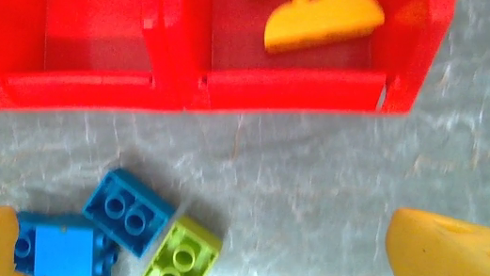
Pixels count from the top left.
Does the blue brick seen at <128, 212> need to be pushed right or left to be horizontally centred in the photo? right
Relative position in the image: is the containers seen at <77, 91> right or left of the green brick seen at <172, 270>? left
Moving the green brick seen at <172, 270> toward the blue brick seen at <128, 212>: up or down, as seen in the picture? up
Does the containers seen at <77, 91> need to move down or up in the image so that it reaches the blue brick seen at <128, 212>? down
